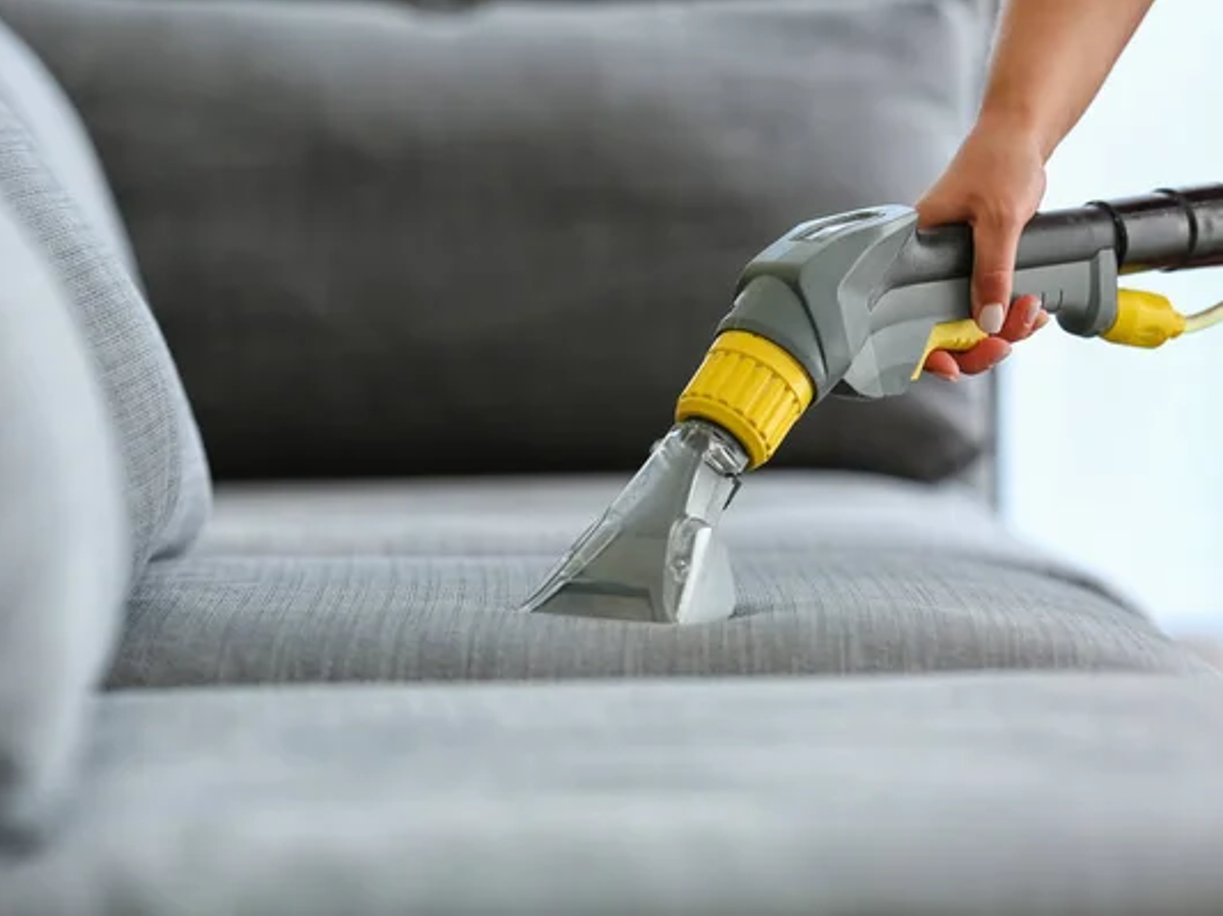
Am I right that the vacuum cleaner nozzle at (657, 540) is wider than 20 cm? No
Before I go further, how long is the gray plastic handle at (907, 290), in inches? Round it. 9 in
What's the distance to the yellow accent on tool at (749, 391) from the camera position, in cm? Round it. 142 cm
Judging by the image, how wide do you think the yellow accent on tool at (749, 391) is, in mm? 61 mm
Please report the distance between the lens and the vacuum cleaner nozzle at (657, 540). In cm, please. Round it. 143 cm
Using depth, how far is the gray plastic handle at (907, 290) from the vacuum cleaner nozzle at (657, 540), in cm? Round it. 23 cm
